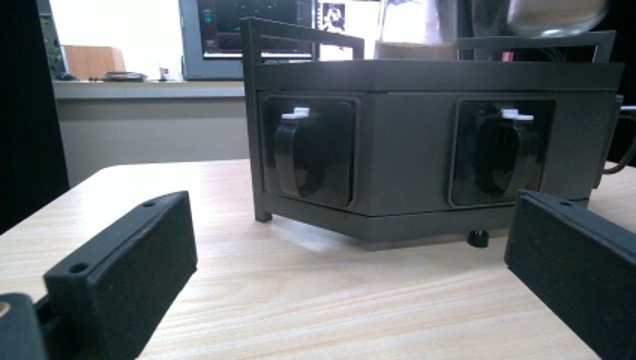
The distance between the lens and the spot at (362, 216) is 25.2 cm.
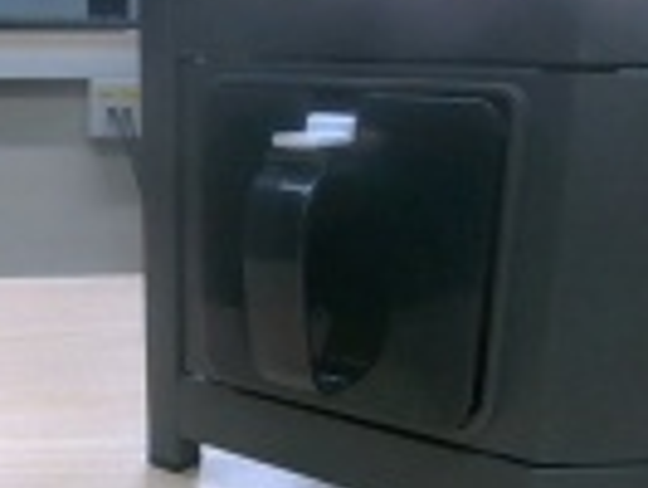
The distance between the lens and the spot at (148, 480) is 32.1 cm.
